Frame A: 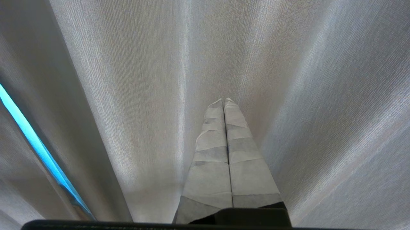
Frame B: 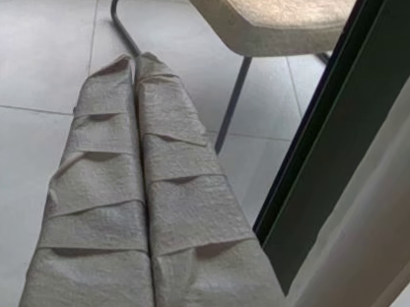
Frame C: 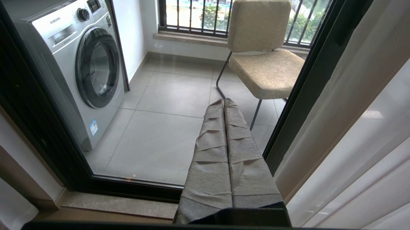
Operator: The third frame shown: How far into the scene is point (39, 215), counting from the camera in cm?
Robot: 102.4
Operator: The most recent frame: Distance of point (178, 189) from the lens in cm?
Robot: 110.1
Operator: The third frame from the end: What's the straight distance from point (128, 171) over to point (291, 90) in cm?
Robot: 36.5
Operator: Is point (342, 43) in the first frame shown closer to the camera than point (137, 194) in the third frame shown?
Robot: yes
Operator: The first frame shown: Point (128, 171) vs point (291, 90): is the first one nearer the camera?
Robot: no
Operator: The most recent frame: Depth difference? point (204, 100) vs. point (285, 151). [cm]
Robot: 89.1
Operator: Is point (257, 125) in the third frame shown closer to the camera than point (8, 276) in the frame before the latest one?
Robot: no
